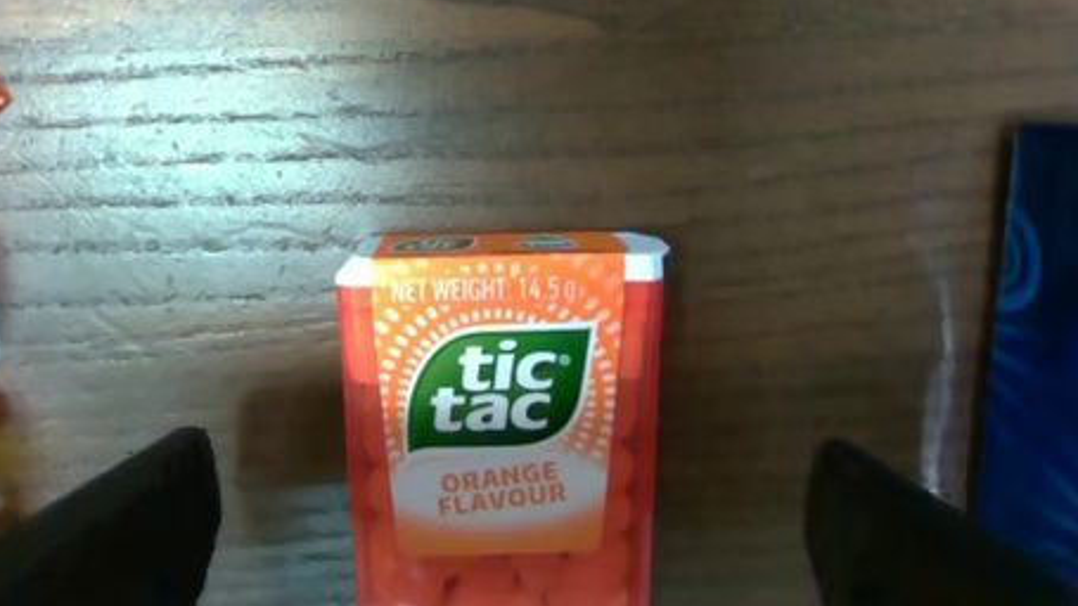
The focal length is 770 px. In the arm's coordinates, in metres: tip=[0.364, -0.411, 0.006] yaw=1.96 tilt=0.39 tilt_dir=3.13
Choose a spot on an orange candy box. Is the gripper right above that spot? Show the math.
Orange candy box: at (501, 462)
Spot straight below the gripper: (497, 484)
Offset right in the picture ≈ 0.000 m
Offset up in the picture ≈ 0.007 m
Picture right, in the arm's axes = (cos(yaw), sin(yaw)) = (cos(1.96), sin(1.96)) = (-0.379, 0.925)
Picture up, in the arm's axes = (-sin(yaw), cos(yaw)) = (-0.925, -0.379)
Move = offset right × picture right + offset up × picture up = 0.000 × (-0.379, 0.925) + 0.007 × (-0.925, -0.379) = (-0.006, -0.003) m
New position = tip + move = (0.364, -0.411) + (-0.006, -0.003) = (0.358, -0.414) m
Length of the move = √((-0.006)² + (-0.003)²) = 0.007 m
Lined up (within 0.02 m)? 0.007 < 0.02, so yes
